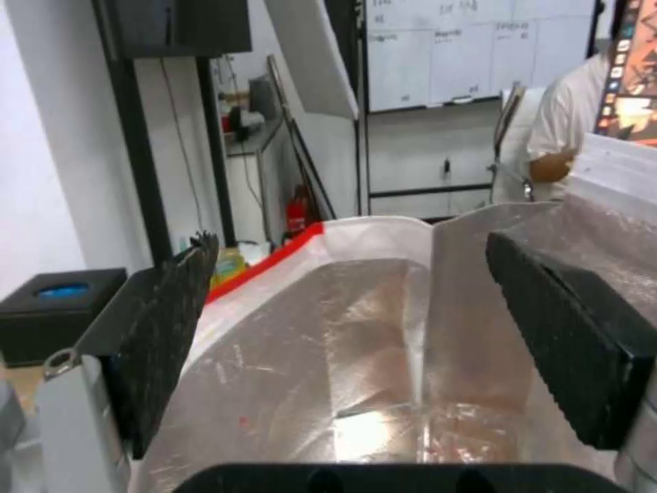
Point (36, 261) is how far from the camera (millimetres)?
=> Its depth is about 715mm.
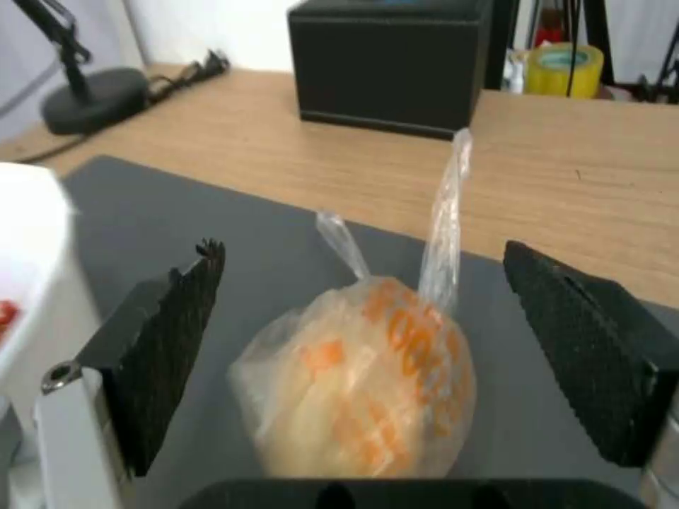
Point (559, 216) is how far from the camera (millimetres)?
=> Its depth is about 259mm.
